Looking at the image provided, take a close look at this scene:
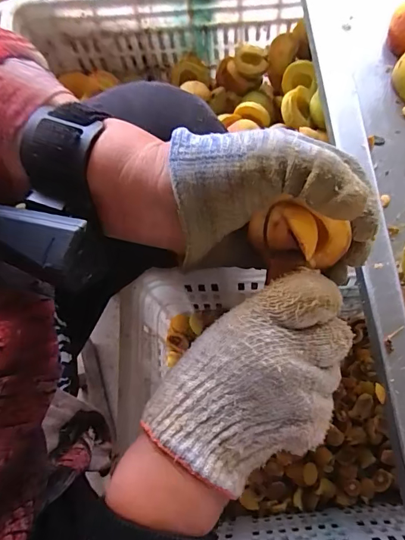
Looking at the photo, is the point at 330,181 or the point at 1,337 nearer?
the point at 330,181

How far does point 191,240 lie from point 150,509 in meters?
0.135

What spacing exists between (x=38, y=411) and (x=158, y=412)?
0.099 m

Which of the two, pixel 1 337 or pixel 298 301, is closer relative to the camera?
pixel 298 301

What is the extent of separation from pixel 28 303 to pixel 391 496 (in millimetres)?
626

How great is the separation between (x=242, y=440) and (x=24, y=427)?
139 millimetres

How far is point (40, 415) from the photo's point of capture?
26.0 cm

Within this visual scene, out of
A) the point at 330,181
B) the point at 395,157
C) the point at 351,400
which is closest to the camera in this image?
the point at 330,181

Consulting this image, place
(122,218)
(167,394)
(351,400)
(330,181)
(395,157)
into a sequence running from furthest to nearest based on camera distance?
1. (351,400)
2. (395,157)
3. (122,218)
4. (167,394)
5. (330,181)

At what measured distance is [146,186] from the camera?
0.705 ft

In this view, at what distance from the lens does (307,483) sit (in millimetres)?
567

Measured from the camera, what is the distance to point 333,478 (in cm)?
59.9

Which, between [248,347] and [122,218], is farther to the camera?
[122,218]

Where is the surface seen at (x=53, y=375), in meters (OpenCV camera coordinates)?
(-0.095, 0.072, 0.269)

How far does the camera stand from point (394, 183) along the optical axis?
37.8cm

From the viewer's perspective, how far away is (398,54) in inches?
16.65

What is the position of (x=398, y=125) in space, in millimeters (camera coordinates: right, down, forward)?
(198, -140, 396)

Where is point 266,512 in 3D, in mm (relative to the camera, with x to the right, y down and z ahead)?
(101, 389, 571)

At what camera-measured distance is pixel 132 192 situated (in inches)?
8.59

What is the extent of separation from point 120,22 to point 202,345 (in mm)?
652

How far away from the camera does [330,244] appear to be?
0.708 ft

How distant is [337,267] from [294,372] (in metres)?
0.074

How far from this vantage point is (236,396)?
0.194 meters
